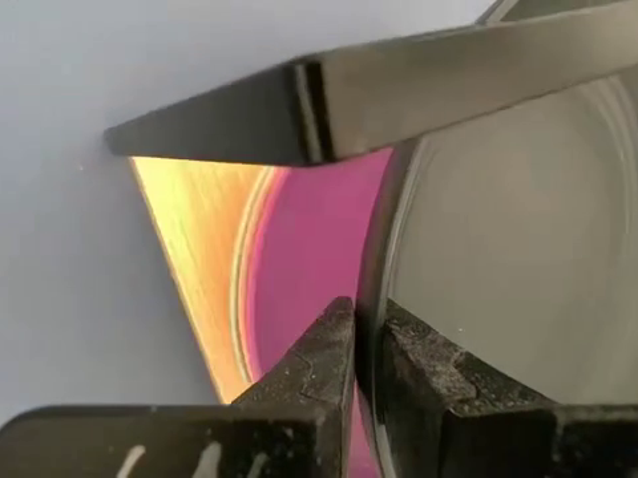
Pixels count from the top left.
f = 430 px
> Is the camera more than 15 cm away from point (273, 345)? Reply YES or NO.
YES.
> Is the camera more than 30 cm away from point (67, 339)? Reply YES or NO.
NO.
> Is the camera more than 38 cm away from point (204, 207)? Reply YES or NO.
NO.
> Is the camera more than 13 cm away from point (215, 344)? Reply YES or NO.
YES.
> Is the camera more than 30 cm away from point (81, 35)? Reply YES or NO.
NO.
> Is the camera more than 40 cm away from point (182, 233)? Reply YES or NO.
NO.
